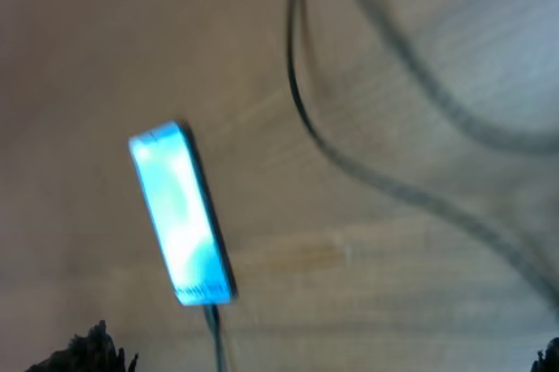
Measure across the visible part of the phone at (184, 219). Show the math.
Physical span ≈ 16.3 cm
Endpoints: (156, 127), (210, 303)
Apparent span = √((210 - 156)² + (303 - 127)²) = 184 px
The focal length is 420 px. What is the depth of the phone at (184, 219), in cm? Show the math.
Depth = focal length · physical span / apparent span = 420 · 16.3 / 184 = 37.2 cm
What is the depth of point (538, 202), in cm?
24.0
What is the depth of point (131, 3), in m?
0.36
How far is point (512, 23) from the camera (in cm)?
22.8
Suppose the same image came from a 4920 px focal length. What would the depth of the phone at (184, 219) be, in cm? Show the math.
Depth = focal length · physical span / apparent span = 4920 · 16.3 / 184 = 435.8 cm
